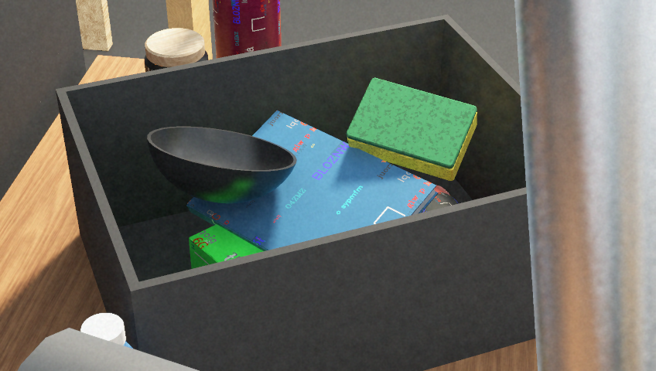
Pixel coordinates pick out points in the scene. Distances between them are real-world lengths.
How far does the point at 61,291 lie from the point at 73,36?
1.473 feet

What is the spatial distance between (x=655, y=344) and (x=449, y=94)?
614 mm

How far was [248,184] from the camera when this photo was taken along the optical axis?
37.99 inches

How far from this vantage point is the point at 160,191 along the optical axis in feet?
3.762

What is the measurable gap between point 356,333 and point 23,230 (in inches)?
15.88

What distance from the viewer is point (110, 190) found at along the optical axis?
3.687ft

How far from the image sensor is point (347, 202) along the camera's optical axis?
1012 mm

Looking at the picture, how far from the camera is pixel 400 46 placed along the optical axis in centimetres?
115.5

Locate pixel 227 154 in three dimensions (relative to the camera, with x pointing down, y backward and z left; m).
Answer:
(-0.029, -1.071, 0.094)

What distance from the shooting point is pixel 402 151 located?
1.020m

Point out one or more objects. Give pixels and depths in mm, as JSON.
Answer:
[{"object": "sponge", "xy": [413, 128], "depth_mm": 1030}]

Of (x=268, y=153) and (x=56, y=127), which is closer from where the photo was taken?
(x=268, y=153)

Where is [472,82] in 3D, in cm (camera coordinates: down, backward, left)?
(-10.2, -112.6, -14.2)

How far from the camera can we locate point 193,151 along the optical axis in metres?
1.061

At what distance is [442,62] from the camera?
1.184 metres

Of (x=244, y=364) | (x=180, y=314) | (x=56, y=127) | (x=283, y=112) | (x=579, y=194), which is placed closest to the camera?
(x=579, y=194)

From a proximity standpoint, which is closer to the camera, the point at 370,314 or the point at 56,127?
the point at 370,314

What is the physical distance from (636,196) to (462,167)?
646mm
